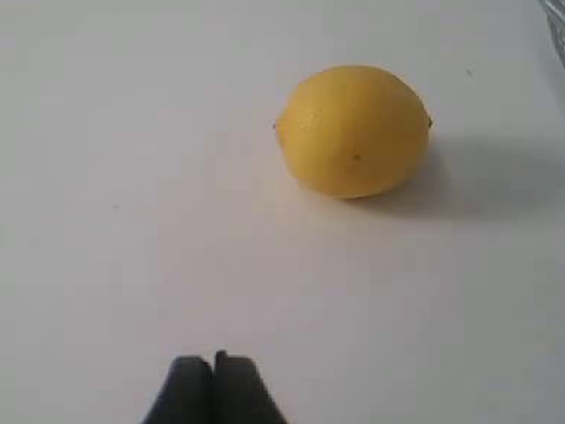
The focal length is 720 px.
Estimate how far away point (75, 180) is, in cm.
33.8
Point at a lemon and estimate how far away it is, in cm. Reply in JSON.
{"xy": [352, 133], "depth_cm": 28.1}
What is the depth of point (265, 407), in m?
0.098
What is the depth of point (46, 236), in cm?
31.1
